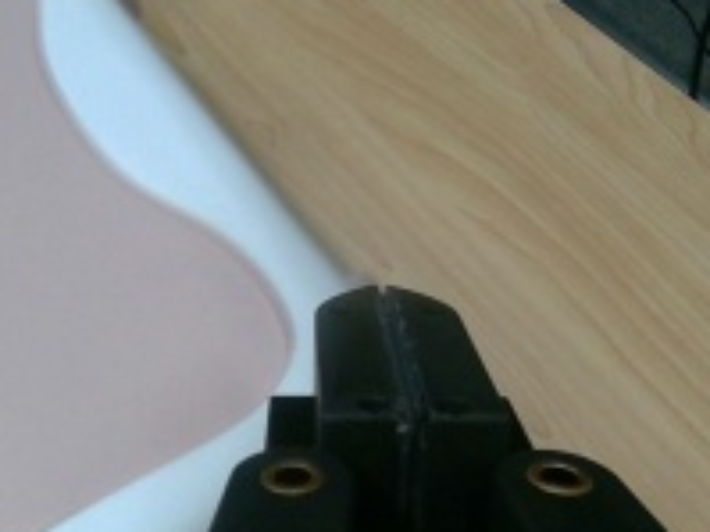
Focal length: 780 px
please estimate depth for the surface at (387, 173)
Maybe 37.9 centimeters.
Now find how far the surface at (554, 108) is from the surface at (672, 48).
About 108.9 centimeters apart.
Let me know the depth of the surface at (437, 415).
It's about 7.9 centimeters away.
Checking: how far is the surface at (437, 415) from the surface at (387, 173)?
The distance is about 30.6 centimeters.
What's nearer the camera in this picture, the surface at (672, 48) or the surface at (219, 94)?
Closer: the surface at (219, 94)
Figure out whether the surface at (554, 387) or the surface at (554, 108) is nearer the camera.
The surface at (554, 387) sits closer.
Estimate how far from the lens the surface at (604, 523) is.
Its depth is about 6.7 centimeters.
